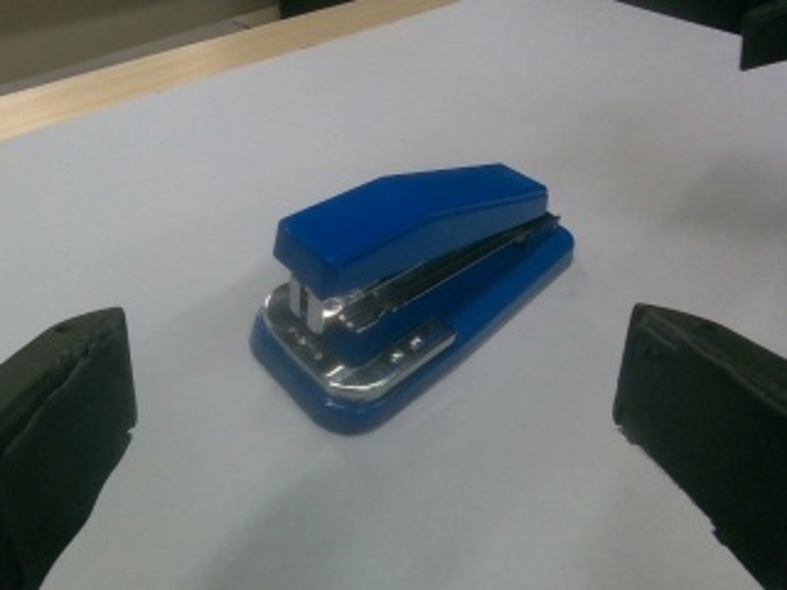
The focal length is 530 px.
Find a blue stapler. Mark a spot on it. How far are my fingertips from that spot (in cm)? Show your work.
Where the fingertips would meet: pixel (368, 325), depth ≈ 11.2 cm
Blue stapler: pixel (419, 254), depth ≈ 15.7 cm
Ahead = object depth − fingertip depth = 15.7 − 11.2 = 4.5 cm
Right of the fingertips ≈ 1.9 cm
Down from the fingertips ≈ -1.8 cm
Distance = √(ahead² + right² + down²) = √(4.5² + 1.9² + (-1.8)²) = 5.2 cm
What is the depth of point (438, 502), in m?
0.149
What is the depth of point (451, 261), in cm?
18.4
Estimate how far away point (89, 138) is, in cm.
27.7
